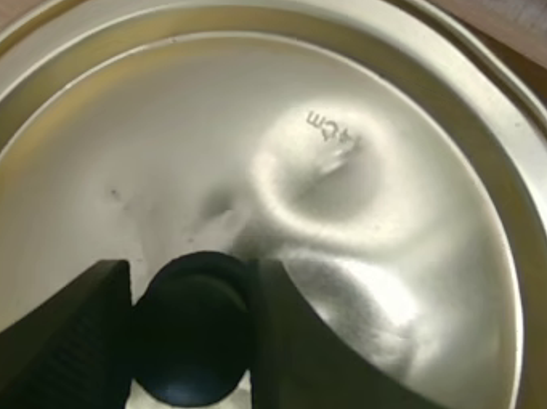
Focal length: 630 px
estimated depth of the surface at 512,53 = 0.197m.
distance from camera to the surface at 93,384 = 0.104m.
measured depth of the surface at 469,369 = 0.140m.
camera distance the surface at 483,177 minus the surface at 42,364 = 0.056m.
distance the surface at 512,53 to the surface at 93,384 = 0.161m.
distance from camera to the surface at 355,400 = 0.071m.
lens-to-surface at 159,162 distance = 0.144m.
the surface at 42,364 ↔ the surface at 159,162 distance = 0.069m.
